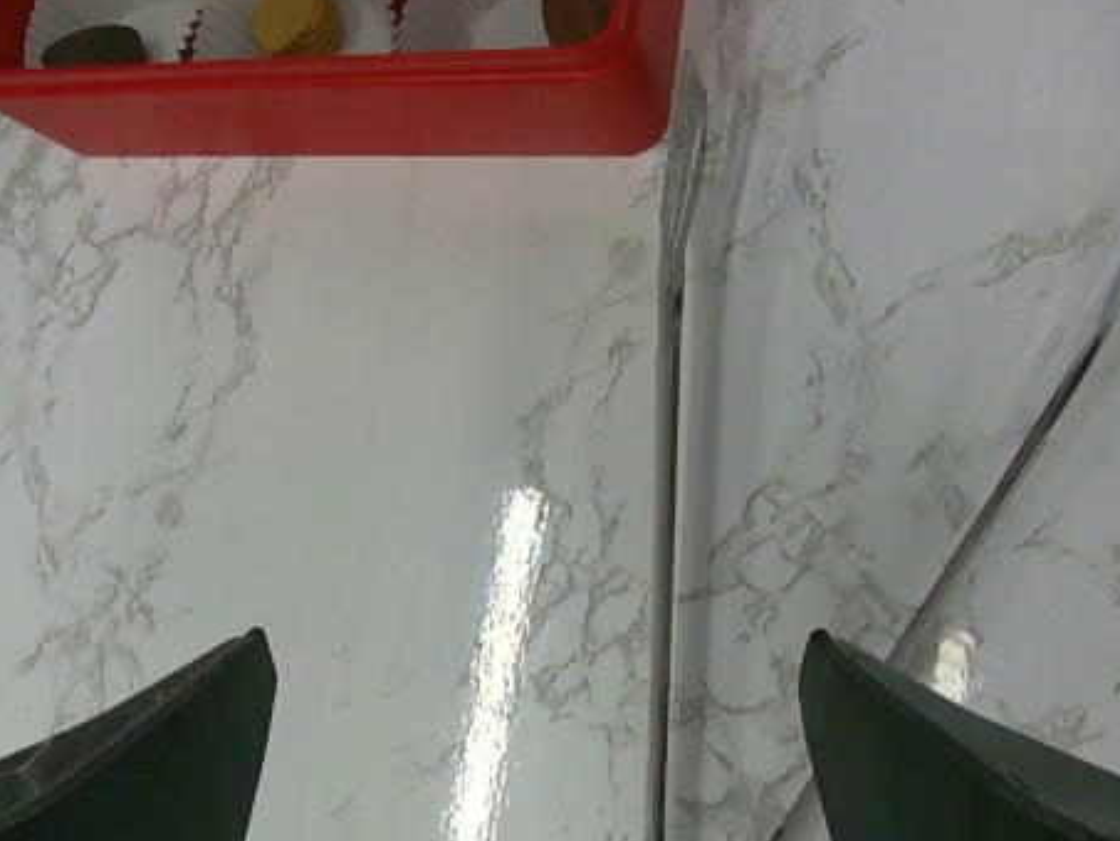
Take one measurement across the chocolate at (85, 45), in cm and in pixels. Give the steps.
Physical size ≈ 3.3 cm
Edges: (47, 47), (141, 43)
Size in pixels = √((141 − 47)² + (47 − 43)²) = 94 px
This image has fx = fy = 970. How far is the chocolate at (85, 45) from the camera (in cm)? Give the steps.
Distance = focal length × physical size / size in pixels = 970 × 3.3 / 94 = 34.1 cm
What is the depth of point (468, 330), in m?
0.331
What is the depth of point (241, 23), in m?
0.341
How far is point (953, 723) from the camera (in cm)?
10.7
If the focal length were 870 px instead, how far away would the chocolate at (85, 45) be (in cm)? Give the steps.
Distance = focal length × physical size / size in pixels = 870 × 3.3 / 94 = 30.5 cm
